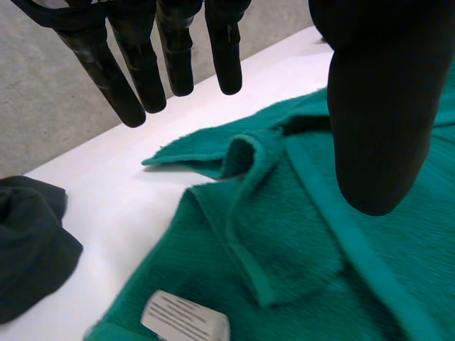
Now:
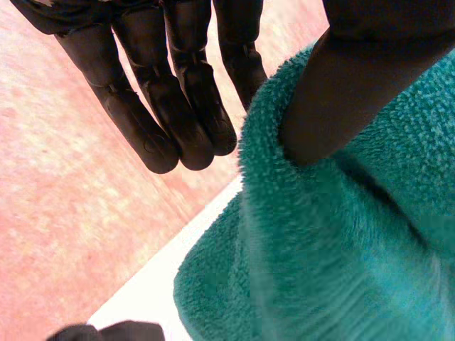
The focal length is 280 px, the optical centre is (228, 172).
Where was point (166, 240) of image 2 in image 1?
[98, 129]
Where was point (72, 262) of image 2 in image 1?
out of view
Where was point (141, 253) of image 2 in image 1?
[65, 135]
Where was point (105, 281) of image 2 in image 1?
[15, 155]
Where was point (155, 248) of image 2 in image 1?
[83, 134]
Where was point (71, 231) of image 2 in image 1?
out of view
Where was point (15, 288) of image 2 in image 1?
out of view
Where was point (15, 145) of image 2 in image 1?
out of view
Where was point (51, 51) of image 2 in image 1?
out of view
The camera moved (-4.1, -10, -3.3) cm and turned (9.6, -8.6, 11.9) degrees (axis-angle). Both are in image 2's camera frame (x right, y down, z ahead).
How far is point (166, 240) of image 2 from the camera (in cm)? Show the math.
Same point in image 1: (98, 129)
Lens distortion: small
Corrected for the turn = (98, 129) rotated by (-9.6, 8.6, -11.9) degrees = (145, 199)
Parallax in y = 199 - 240 = -41 px
Pixels from centre = 199 - 172 = 27 px
Depth = (focal length * move down - pixels from centre * move ahead) / parallax = (280 * (-10) - 27 * (-3.3)) / (-41) = (-2800 - (-89.1)) / (-41) = -2710.9 / (-41) = 66.1 cm
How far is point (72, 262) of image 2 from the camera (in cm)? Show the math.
Same point in image 1: out of view, so can't triangulate
Estimated depth: about 55.1 cm
